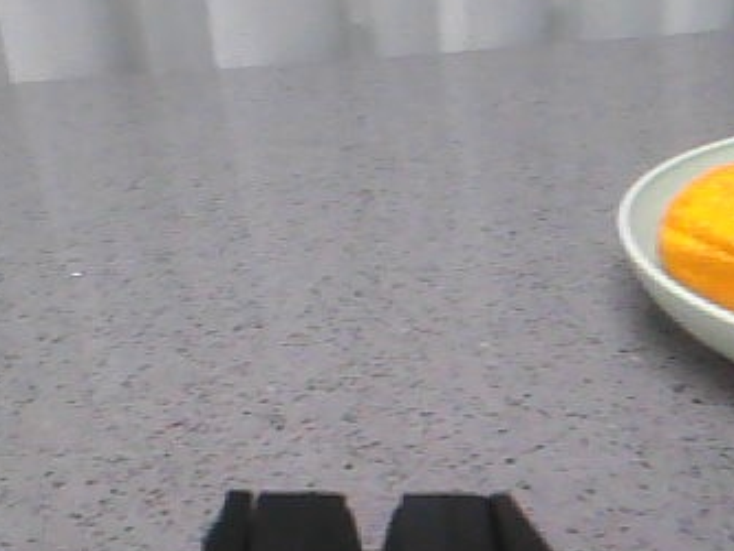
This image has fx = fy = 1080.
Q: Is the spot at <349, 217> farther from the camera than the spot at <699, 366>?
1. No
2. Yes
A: 2. Yes
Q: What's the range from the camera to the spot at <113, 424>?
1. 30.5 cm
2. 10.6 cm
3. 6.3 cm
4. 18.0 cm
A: 1. 30.5 cm
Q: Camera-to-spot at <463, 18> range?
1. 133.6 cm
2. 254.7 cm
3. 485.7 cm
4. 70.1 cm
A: 4. 70.1 cm
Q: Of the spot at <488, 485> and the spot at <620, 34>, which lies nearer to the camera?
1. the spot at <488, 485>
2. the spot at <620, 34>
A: 1. the spot at <488, 485>
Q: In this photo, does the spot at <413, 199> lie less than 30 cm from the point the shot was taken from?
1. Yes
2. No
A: 2. No
